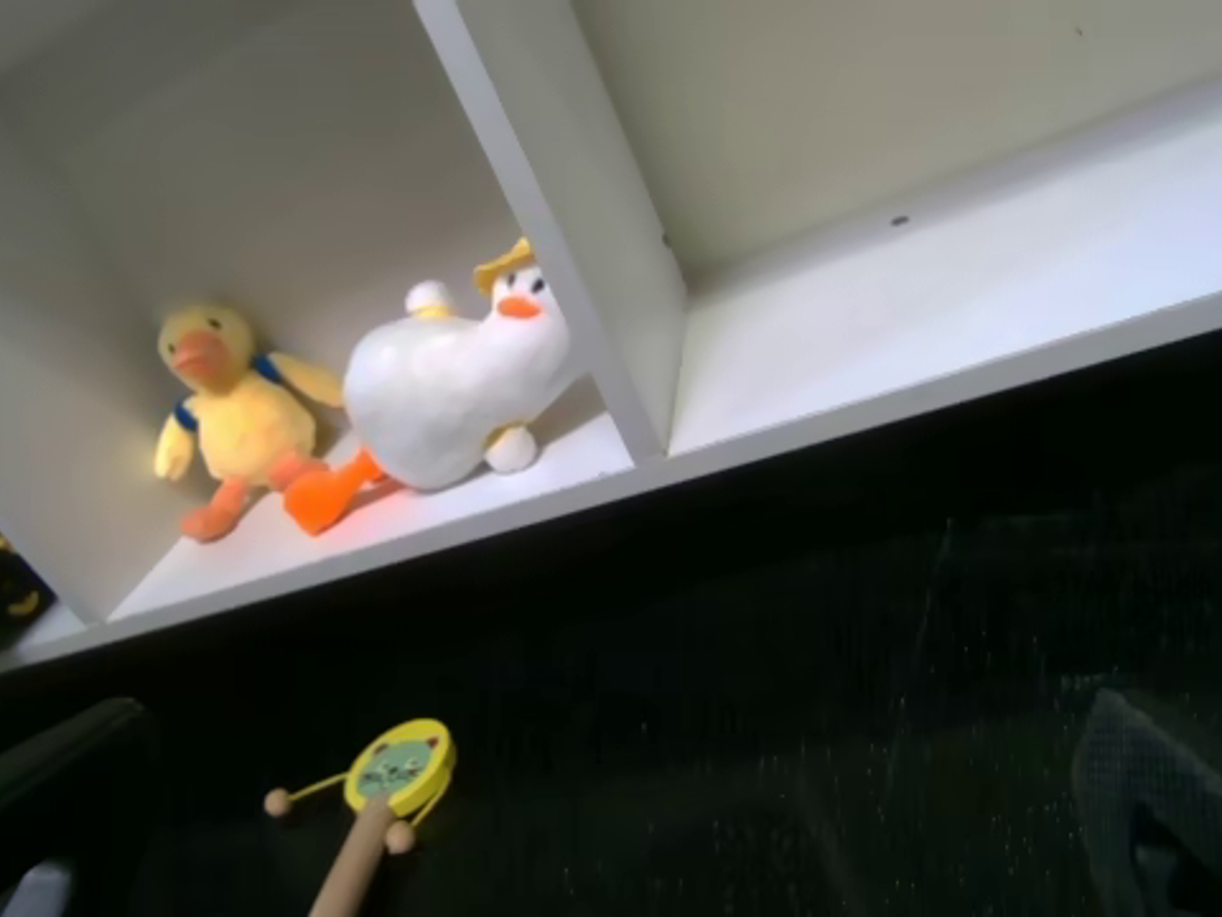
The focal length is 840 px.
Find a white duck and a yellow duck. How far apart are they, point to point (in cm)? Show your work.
White duck: at (454, 378), depth ~ 34.6 cm
Yellow duck: at (240, 419), depth ~ 46.7 cm
Difference across the image ~ 13.5 cm
Depth difference = 46.7 - 34.6 = 12.1 cm
Straight-line distance = sqrt(difference across the image**2 + depth difference**2) = sqrt(13.5**2 + 12.1**2) = 18.1 cm
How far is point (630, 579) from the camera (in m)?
0.411
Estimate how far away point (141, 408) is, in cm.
49.4
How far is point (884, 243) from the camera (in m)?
0.397
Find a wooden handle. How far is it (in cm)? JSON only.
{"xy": [360, 857], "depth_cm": 31.9}
